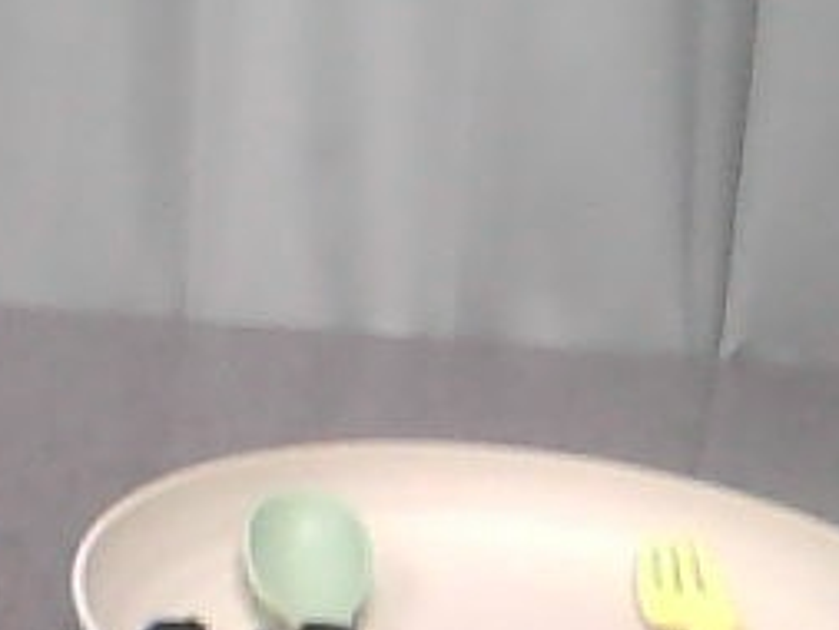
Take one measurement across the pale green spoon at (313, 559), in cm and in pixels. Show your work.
Real size ~ 3.5 cm
Opposite edges: (248, 568), (369, 552)
Apparent size = sqrt((369 - 248)**2 + (568 - 552)**2) = 122 px
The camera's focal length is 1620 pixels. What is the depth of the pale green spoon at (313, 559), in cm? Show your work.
Depth = focal length * real size / apparent size = 1620 * 3.5 / 122 = 46.5 cm
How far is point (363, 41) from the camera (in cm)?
75.2
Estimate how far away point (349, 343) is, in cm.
76.7
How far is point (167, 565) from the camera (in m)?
0.43
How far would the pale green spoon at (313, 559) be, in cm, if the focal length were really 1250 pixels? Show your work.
Depth = focal length * real size / apparent size = 1250 * 3.5 / 122 = 35.9 cm
